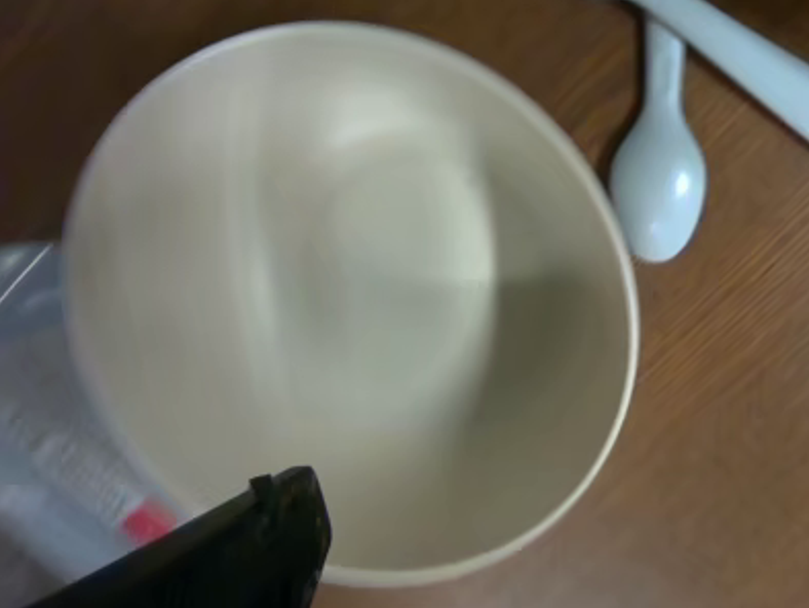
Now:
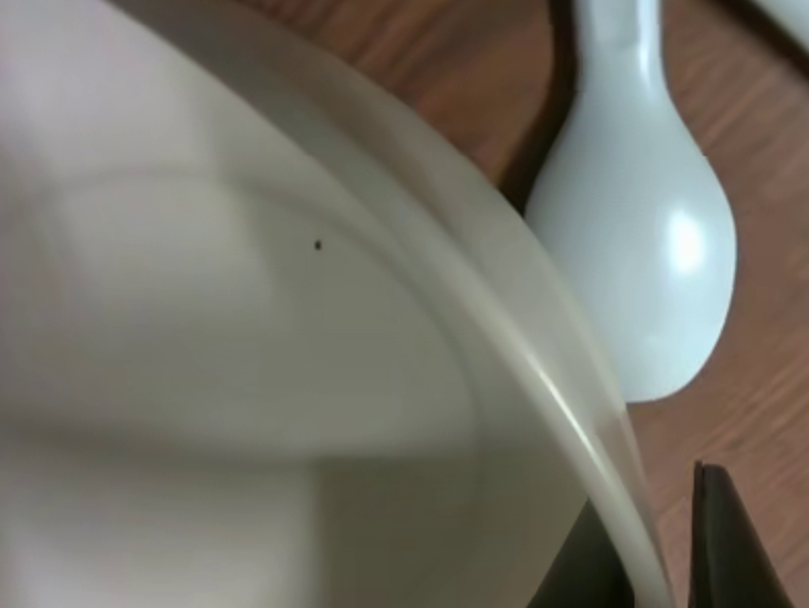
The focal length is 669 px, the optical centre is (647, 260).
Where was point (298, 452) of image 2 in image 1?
[520, 285]
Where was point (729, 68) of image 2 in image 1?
[724, 104]
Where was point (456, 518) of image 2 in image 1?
[593, 320]
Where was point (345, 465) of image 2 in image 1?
[542, 292]
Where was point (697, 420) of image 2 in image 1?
[712, 275]
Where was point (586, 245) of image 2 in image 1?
[661, 179]
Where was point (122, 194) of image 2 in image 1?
[467, 156]
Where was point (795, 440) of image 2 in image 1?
[762, 289]
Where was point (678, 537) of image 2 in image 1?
on the gripper
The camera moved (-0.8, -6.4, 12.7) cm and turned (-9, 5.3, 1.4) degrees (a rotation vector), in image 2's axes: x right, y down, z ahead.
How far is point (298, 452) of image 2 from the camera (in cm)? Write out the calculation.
In image 1: (520, 285)
Lens distortion: small
With the camera's turn undone = (520, 285) rotated by (9, -5.3, -1.4) degrees = (453, 183)
Shift in y = 183 - 452 = -269 px
Pixels from centre = 183 - 260 = -77 px
Depth = (focal length * move down - pixels from centre * move ahead) / shift = (669 * (-6.4) - (-77) * 12.7) / (-269) = (-4281.6 - (-977.9)) / (-269) = -3303.7 / (-269) = 12.3 cm
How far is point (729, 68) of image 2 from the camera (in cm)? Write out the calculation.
In image 1: (724, 104)
Lens distortion: small
With the camera's turn undone = (724, 104) rotated by (9, -5.3, -1.4) degrees = (659, -12)
Shift in y = -12 - 68 = -80 px
Pixels from centre = -12 - 260 = -272 px
Depth = (focal length * move down - pixels from centre * move ahead) / shift = (669 * (-6.4) - (-272) * 12.7) / (-80) = (-4281.6 - (-3454.4)) / (-80) = -827.2 / (-80) = 10.3 cm
